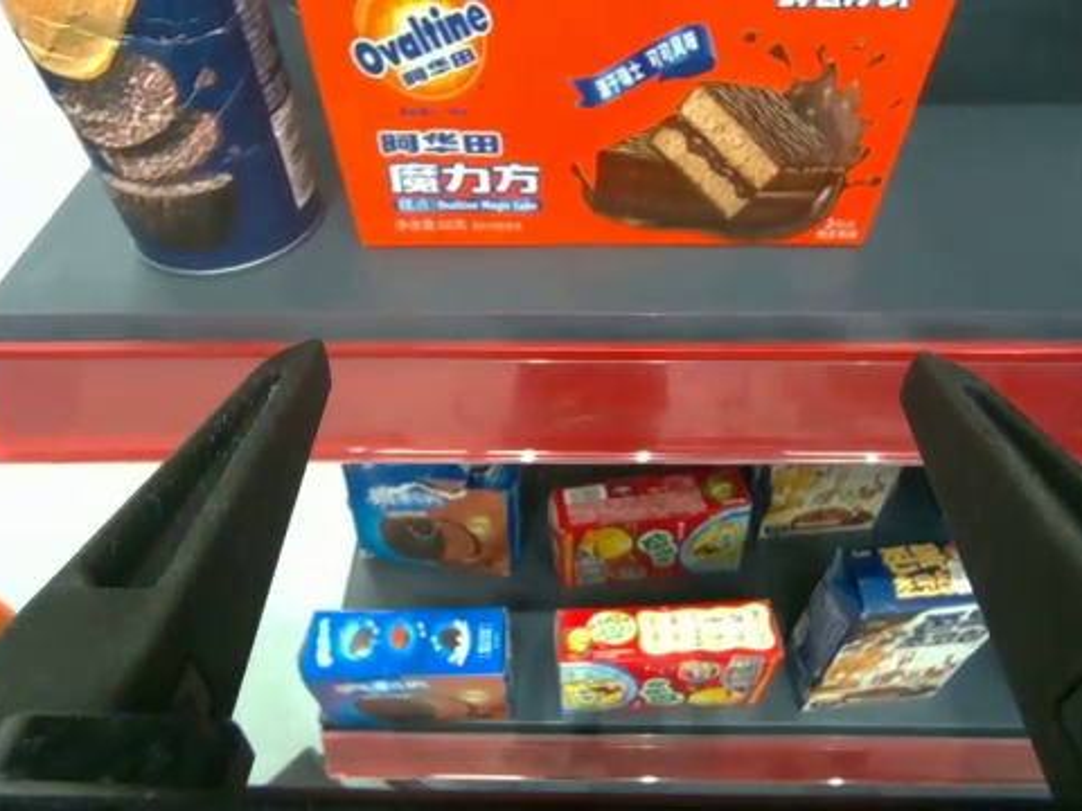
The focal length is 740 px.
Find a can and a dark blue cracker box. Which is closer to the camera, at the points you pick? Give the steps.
Can: at (163, 70), depth ≈ 20.4 cm
Dark blue cracker box: at (404, 667), depth ≈ 48.3 cm
Depths: 20.4 < 48.3
Closer: can
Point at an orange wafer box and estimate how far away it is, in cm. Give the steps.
Pixel: (580, 122)
Edge pixels: (330, 122), (907, 122)
Span in pixels = 907 − 330 = 577 px
Real span ≈ 17.3 cm
Depth = focal length × real span ÷ span in pixels = 740 × 17.3 ÷ 577 = 22.2 cm
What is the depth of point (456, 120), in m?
0.220
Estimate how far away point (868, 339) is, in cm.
23.2
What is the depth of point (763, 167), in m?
0.229
